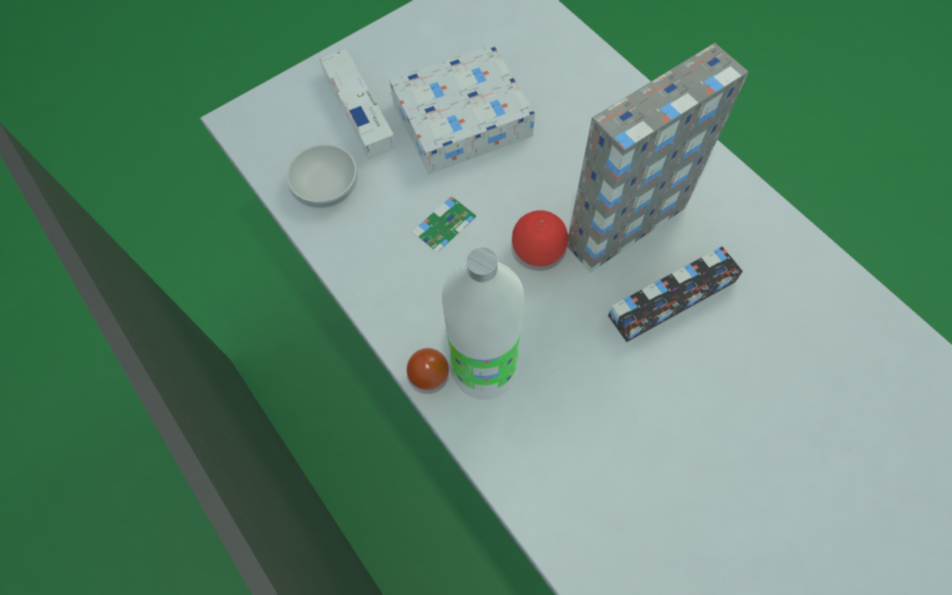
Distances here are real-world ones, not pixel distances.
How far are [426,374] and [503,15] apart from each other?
69.5 centimetres

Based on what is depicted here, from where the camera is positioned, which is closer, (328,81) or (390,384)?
(328,81)

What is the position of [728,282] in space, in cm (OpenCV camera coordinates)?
(35.5, -2.0, 98.6)

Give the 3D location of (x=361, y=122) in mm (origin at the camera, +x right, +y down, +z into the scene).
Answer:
(-179, -274, 1096)

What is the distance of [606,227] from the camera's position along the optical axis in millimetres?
908

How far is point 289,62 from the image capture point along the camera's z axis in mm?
2234

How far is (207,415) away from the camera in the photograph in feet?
3.215

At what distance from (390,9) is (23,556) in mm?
1869

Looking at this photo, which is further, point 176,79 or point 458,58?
point 176,79

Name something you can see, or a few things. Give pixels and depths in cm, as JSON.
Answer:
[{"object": "card", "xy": [444, 224], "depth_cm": 105.5}, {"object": "bowl", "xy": [321, 173], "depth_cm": 109.5}]

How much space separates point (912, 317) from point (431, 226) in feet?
2.276

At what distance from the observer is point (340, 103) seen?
1147 mm

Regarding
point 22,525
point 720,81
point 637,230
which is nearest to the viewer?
point 720,81

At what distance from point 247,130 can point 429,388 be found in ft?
1.797

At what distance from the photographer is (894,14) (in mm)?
2273

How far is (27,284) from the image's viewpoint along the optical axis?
6.269 feet

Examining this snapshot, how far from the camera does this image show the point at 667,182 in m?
0.919

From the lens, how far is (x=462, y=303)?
2.340ft
